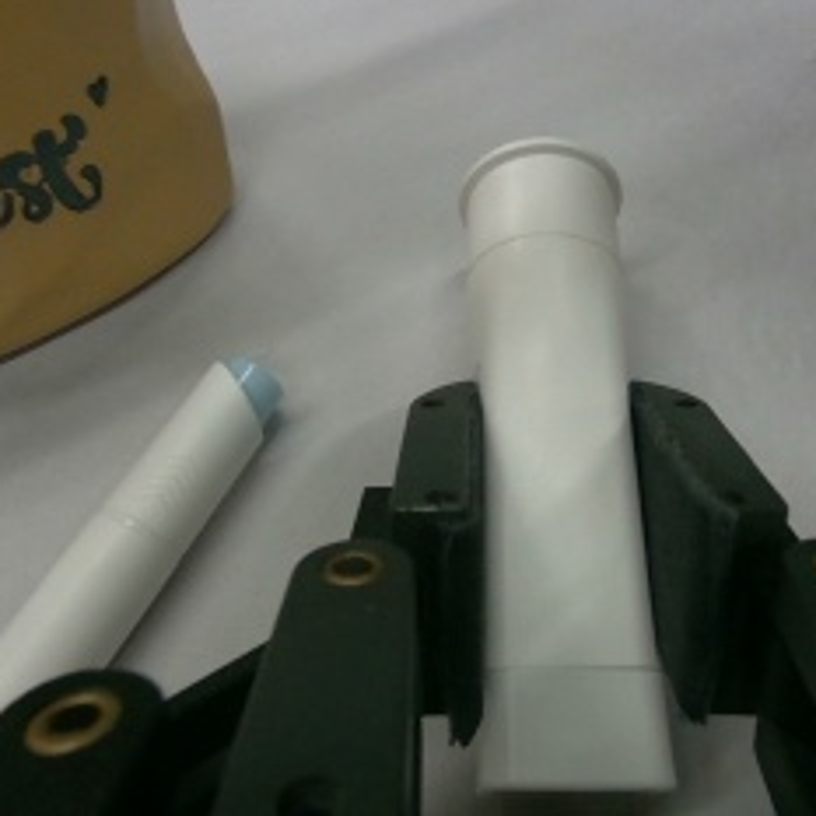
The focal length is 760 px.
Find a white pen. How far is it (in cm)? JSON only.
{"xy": [75, 621], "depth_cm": 9.4}
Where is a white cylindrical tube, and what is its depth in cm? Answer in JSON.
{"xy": [576, 737], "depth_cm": 7.0}
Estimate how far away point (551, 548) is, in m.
0.079
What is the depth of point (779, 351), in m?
0.128
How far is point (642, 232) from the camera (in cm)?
14.2
